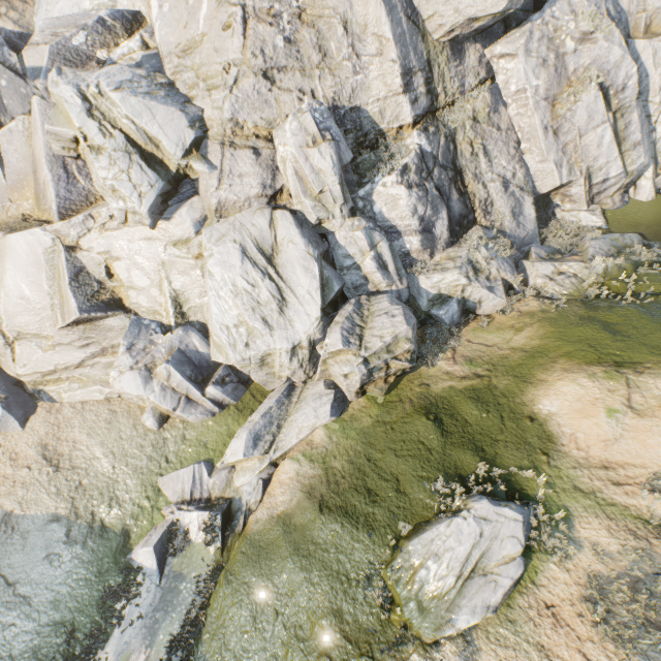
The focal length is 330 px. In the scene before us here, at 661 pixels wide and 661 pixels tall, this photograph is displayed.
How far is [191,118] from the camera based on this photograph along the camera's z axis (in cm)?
1245

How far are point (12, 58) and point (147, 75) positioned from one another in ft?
17.5

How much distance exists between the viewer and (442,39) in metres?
12.9

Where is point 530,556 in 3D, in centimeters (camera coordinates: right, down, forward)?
(480, 542, 794)

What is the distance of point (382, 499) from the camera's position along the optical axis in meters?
9.59

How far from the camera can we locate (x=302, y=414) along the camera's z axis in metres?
12.2

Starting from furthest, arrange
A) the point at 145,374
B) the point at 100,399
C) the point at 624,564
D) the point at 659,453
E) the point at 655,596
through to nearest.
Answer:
1. the point at 100,399
2. the point at 145,374
3. the point at 659,453
4. the point at 624,564
5. the point at 655,596

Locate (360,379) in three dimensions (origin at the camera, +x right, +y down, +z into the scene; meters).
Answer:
(1.03, 1.65, 11.12)

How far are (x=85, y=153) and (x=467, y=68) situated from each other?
1545 centimetres

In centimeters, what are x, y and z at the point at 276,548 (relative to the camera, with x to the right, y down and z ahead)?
(-159, 642, 972)

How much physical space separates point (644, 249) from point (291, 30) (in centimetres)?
1612

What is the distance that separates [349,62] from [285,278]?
8517mm

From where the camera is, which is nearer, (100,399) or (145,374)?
(145,374)

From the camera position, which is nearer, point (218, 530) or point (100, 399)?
point (218, 530)

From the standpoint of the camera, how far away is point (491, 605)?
24.4 feet

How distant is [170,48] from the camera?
42.7 ft

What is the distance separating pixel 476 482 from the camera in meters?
9.26

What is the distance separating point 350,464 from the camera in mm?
10688

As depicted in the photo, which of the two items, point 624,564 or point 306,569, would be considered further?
point 306,569

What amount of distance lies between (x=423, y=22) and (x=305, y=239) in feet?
31.2

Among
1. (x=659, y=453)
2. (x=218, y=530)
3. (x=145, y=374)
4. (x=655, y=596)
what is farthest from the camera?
(x=145, y=374)

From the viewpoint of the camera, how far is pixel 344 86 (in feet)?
41.8

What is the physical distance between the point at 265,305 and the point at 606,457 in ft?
36.5
